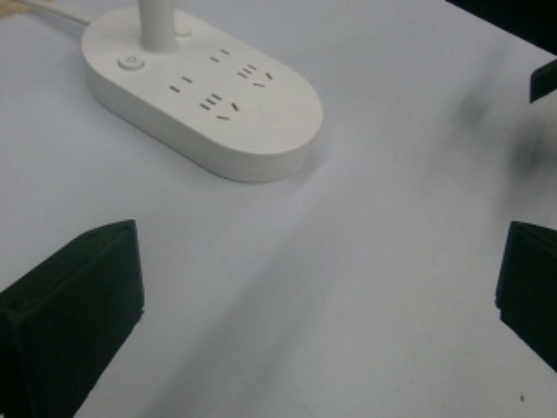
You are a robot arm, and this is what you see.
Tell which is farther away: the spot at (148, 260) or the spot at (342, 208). the spot at (342, 208)
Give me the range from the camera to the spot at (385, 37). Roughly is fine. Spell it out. three hundred ninety-nine millimetres
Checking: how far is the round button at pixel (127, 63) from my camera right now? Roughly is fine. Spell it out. two hundred forty-nine millimetres
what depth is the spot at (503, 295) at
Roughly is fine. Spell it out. eighty-six millimetres
